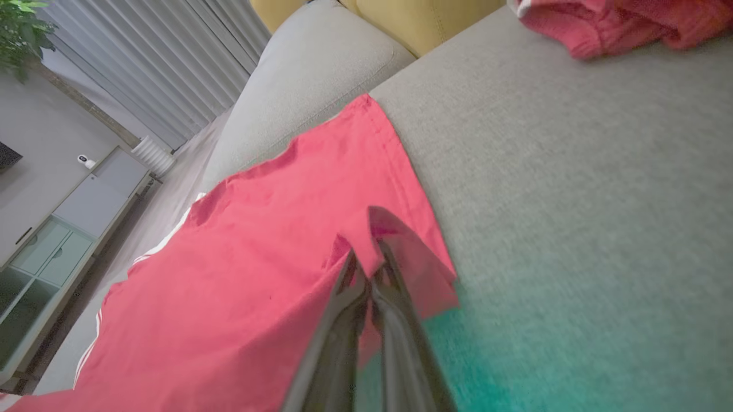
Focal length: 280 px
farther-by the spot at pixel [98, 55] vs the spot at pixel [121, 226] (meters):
0.398
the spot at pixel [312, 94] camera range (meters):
0.557
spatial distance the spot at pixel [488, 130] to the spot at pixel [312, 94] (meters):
0.468
